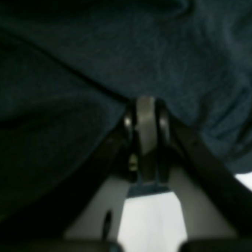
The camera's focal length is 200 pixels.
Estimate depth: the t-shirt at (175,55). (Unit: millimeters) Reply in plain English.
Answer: It's 161 millimetres away.
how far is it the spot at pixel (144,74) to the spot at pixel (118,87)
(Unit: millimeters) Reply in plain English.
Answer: ~24 millimetres
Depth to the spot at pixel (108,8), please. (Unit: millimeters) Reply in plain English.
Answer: I'd estimate 156 millimetres.
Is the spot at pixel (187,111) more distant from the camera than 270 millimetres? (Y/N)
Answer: N
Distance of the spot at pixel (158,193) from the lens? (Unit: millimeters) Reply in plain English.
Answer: 161 millimetres, roughly.
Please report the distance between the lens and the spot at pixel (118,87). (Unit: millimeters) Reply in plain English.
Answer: Roughly 154 millimetres from the viewpoint.
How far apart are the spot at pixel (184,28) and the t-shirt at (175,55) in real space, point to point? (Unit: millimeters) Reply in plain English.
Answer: Looks like 23 millimetres.
